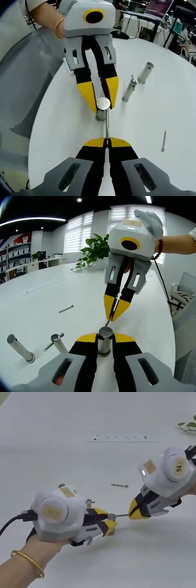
[INFO] estimated depth of the spot at pixel 161,38: 112.5 cm
[INFO] the spot at pixel 50,45 depth: 22.6 cm
[INFO] Distance (the spot at pixel 124,79, the spot at pixel 50,45): 27.6 cm
[INFO] the spot at pixel 172,129 distance to camera: 14.8 cm
[INFO] the spot at pixel 124,79 depth value: 22.4 cm
[INFO] the spot at pixel 45,79 distance to camera: 25.6 cm
[INFO] the spot at pixel 158,134 observed depth: 14.7 cm
